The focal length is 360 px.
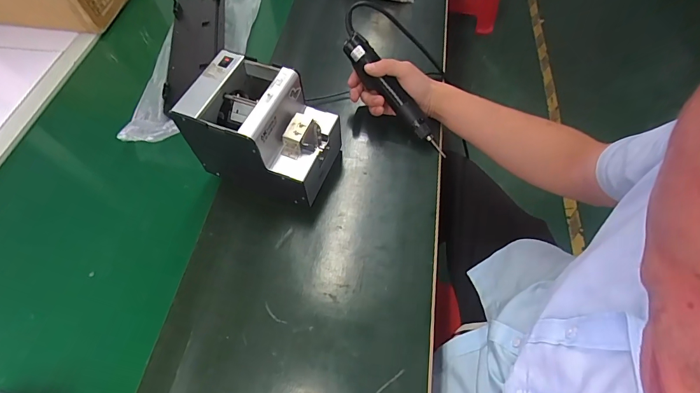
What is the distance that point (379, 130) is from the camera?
2.074ft

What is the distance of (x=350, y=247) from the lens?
1.681ft

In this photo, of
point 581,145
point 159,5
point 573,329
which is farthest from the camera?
point 159,5

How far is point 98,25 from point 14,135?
0.952 feet

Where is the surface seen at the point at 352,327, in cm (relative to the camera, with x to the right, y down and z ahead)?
(0.3, 16.6, 46.0)

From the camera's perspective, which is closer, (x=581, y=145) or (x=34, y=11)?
(x=581, y=145)

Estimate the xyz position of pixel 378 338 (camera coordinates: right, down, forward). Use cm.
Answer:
(3.6, 17.6, 45.2)

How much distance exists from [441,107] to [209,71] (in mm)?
344

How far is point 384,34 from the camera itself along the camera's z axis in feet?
2.616

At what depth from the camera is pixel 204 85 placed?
1.561 ft

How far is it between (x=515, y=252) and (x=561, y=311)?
30.1 cm

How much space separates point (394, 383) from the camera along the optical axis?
42.4cm

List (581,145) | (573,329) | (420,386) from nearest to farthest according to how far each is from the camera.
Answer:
(573,329)
(420,386)
(581,145)

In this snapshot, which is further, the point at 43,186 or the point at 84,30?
the point at 84,30

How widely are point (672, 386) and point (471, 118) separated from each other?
506 millimetres

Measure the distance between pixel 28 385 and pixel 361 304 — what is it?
1.439ft

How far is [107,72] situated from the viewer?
81.4 cm

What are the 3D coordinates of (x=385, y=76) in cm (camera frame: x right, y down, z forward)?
(5.5, -18.5, 56.1)

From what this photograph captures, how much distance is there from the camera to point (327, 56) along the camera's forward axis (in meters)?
0.734

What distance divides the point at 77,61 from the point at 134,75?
12.7cm

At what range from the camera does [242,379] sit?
436mm

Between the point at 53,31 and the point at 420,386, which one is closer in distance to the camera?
the point at 420,386

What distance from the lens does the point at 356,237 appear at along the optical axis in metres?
0.519
